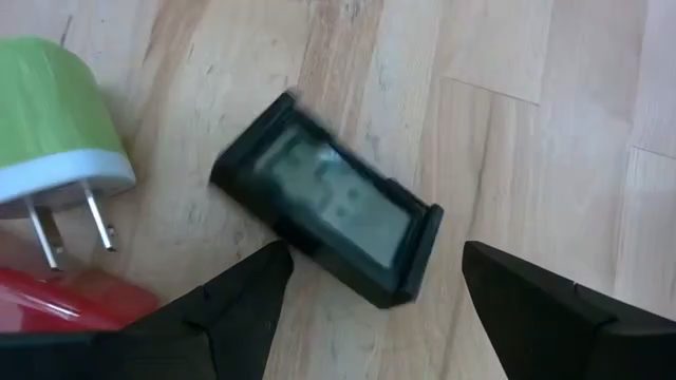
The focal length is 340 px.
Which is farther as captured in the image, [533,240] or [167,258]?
[533,240]

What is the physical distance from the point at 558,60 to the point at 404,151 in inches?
2.71

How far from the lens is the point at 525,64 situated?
0.121m

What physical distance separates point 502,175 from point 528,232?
2.2 cm

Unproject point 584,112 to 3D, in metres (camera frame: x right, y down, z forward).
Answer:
(0.090, -0.030, 0.126)

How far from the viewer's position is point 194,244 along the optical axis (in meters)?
0.101

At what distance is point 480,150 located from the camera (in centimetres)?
11.8

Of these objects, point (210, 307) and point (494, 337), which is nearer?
point (210, 307)

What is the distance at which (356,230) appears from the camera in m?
0.097

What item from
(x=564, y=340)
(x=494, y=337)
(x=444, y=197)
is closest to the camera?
(x=564, y=340)

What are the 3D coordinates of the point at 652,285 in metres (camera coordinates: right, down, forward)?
(0.120, 0.035, 0.130)

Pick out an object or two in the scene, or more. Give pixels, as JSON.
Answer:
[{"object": "green-and-white plug", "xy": [53, 116]}]

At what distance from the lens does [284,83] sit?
106mm

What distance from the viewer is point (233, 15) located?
4.03 inches

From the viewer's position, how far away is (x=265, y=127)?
92 millimetres

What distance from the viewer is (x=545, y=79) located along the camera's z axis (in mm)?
123

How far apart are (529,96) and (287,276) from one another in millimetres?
104
